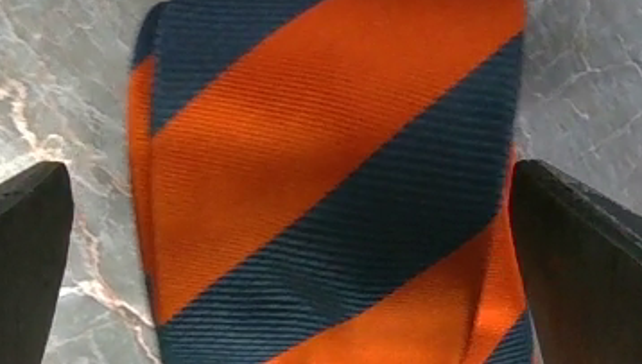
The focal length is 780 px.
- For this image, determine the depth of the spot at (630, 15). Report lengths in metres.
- Maybe 0.16 m.
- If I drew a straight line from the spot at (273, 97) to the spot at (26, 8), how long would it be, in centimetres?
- Straight line: 7 cm.
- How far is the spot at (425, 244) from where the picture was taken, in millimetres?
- 116 mm, roughly.
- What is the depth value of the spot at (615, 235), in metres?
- About 0.11 m.
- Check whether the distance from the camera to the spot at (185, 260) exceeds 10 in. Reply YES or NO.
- NO
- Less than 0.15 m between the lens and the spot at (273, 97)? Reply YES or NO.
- YES
